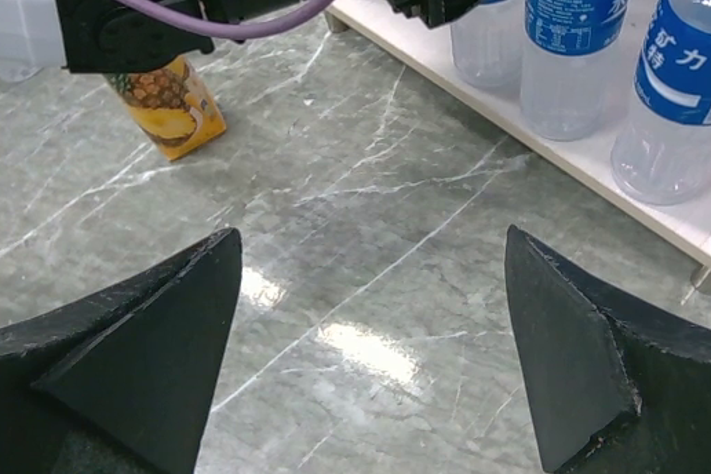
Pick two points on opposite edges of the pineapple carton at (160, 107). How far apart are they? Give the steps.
Physical size ~ 7.4 cm
Edges: (137, 123), (201, 80)
Size in the image = sqrt((201 - 137)**2 + (123 - 80)**2) = 77 px
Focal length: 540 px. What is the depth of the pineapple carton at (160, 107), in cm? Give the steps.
Distance = focal length * physical size / size in the image = 540 * 7.4 / 77 = 51.9 cm
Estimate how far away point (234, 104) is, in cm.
60.4
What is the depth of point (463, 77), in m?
0.482
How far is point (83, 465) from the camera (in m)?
0.075
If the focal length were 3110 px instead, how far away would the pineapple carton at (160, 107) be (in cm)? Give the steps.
Distance = focal length * physical size / size in the image = 3110 * 7.4 / 77 = 298.9 cm
